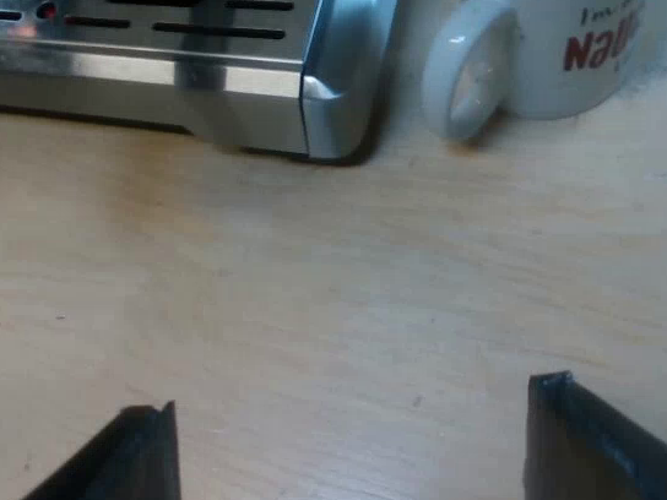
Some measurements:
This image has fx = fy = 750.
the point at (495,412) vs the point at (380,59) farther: point at (380,59)
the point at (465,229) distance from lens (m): 0.354
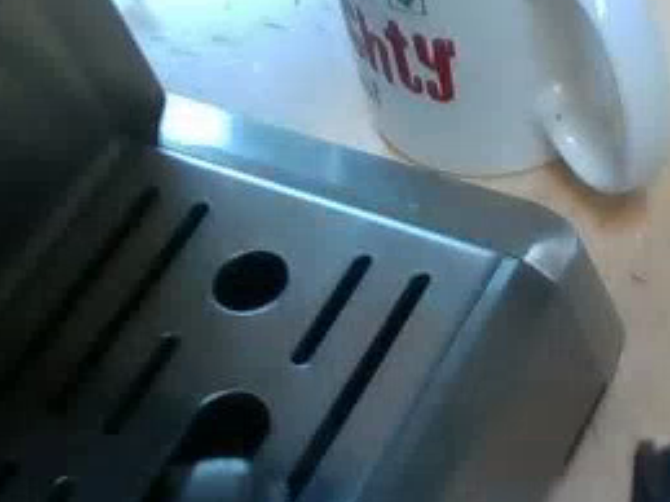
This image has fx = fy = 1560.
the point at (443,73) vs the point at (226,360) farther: point at (443,73)
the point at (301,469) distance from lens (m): 0.339
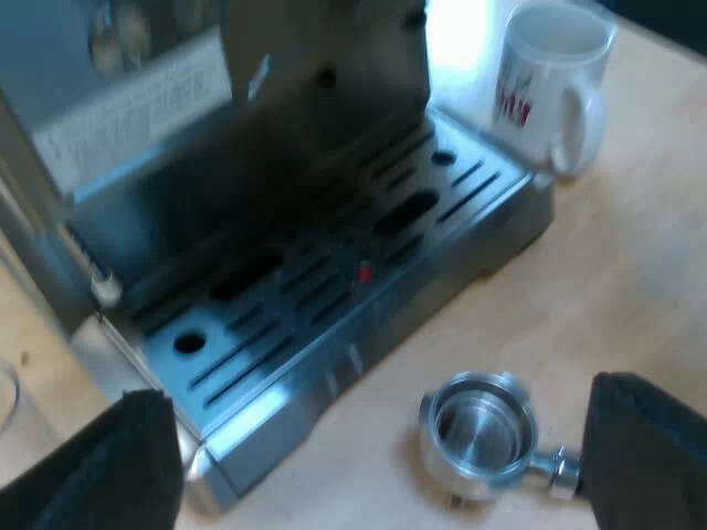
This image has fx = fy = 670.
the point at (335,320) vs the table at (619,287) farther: table at (619,287)
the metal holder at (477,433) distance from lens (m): 0.374
